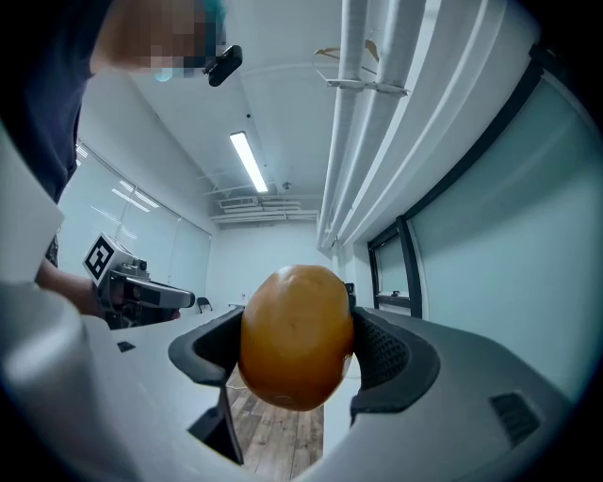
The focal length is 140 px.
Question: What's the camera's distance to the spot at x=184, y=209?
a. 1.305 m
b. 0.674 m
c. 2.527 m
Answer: c

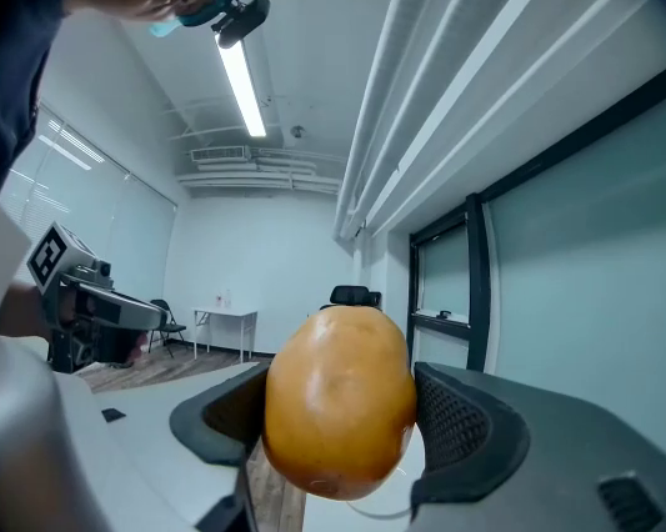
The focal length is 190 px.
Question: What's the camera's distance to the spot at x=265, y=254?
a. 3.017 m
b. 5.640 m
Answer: a

